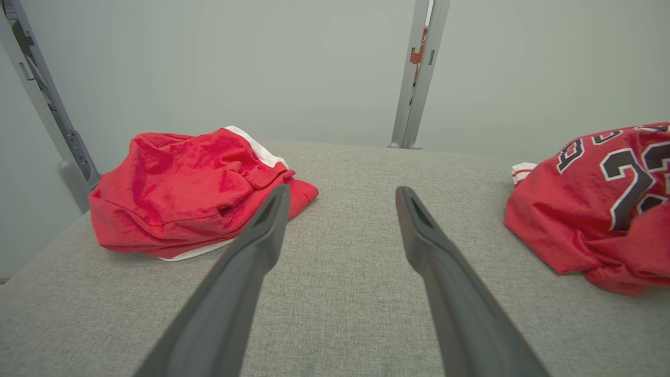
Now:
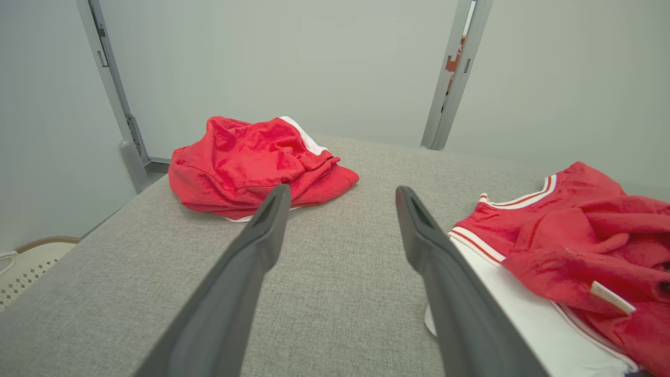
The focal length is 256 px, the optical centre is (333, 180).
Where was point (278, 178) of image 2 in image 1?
[213, 207]
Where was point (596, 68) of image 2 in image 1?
[558, 53]
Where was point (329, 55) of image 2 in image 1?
[287, 52]
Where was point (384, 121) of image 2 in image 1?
[352, 118]
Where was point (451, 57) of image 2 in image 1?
[415, 49]
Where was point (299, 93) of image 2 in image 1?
[258, 95]
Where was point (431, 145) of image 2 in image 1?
[402, 141]
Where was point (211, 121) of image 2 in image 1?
[137, 140]
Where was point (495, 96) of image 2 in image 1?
[461, 86]
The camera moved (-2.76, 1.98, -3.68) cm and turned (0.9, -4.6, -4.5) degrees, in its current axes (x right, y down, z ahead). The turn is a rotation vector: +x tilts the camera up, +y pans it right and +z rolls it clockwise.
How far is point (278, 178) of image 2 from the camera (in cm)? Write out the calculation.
Same point in image 1: (213, 207)
Lens distortion: small
With the camera's turn undone = (213, 207) rotated by (-0.9, 4.6, 4.5) degrees = (235, 202)
Parallax in x = 235 - 278 = -43 px
Pixels from centre = 235 - 333 = -98 px
Depth = (focal length · move right - pixels from centre · move ahead) / parallax = (256 · (-2.76) - (-98) · (-3.68)) / (-43) = (-706.56 - 360.64) / (-43) = -1067.2 / (-43) = 24.8 cm
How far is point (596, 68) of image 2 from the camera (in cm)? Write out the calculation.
Same point in image 1: (558, 53)
Lens distortion: too large to triangulate
Estimated depth ≈ 60.9 cm
